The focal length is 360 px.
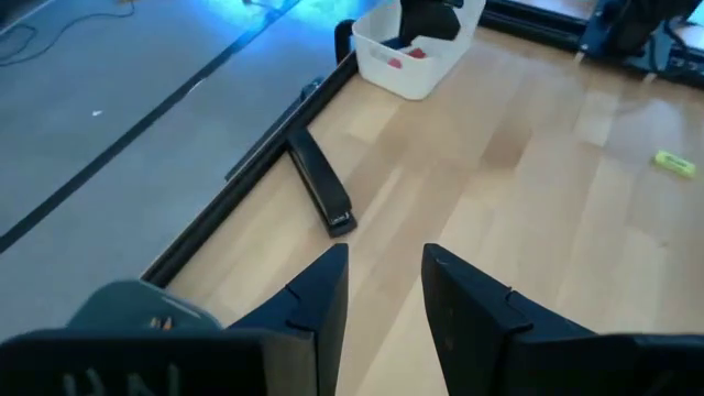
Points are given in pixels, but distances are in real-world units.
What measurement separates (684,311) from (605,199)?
14.4 cm

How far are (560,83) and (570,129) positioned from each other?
101 mm

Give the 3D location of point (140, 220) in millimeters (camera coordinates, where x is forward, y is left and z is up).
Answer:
(1460, 888, -78)

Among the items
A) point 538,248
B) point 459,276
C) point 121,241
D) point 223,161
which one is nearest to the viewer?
point 459,276

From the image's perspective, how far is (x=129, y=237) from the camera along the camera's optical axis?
1420 millimetres

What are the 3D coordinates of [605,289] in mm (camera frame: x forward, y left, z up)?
(389, -276, -97)

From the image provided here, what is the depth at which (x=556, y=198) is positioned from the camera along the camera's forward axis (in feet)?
1.485

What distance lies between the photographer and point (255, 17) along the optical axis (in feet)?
7.289

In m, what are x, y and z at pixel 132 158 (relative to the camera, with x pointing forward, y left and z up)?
(1.637, 1.032, 0.198)

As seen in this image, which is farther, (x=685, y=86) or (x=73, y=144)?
(x=73, y=144)

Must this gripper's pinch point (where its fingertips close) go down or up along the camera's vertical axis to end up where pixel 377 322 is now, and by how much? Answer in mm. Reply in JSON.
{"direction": "down", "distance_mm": 109}

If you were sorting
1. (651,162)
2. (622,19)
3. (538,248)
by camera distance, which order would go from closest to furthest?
(538,248) < (651,162) < (622,19)

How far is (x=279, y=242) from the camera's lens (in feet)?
1.413

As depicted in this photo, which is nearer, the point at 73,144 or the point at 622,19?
the point at 622,19

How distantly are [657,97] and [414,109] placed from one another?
1.235ft

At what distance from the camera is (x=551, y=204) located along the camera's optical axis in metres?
0.449

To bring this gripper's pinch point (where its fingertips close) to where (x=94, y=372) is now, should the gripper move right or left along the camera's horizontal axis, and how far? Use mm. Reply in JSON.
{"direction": "left", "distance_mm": 37}

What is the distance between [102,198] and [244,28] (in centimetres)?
129.4

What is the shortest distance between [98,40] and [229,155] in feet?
4.391

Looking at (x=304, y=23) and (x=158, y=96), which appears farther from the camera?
(x=304, y=23)

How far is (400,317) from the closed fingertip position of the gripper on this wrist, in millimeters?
292

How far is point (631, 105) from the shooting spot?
1.761ft

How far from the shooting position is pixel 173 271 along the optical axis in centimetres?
40.7

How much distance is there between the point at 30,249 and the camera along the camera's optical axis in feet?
4.609

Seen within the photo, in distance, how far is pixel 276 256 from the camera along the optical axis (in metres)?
0.420

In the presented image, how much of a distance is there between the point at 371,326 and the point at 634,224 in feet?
1.126

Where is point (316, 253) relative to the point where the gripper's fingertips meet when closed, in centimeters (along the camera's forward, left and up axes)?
(31.2, 5.6, -4.2)
